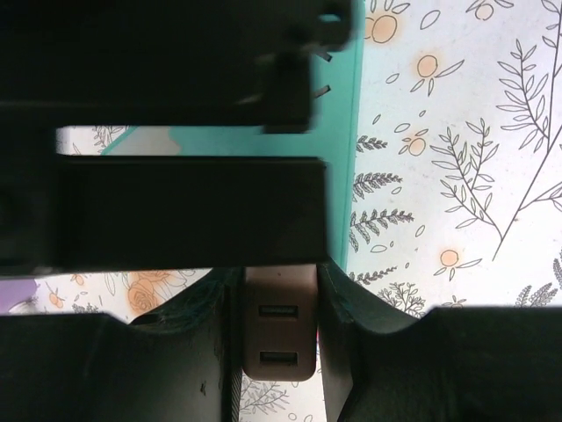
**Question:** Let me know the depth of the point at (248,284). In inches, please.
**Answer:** ~4.2 in

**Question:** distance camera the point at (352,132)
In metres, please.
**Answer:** ~0.160 m

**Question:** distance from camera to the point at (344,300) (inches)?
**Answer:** ~3.5 in

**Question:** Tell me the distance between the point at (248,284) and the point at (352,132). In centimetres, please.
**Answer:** ~9.1 cm

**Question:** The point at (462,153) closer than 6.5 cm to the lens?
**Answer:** no

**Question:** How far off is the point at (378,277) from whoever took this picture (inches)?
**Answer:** ~7.2 in

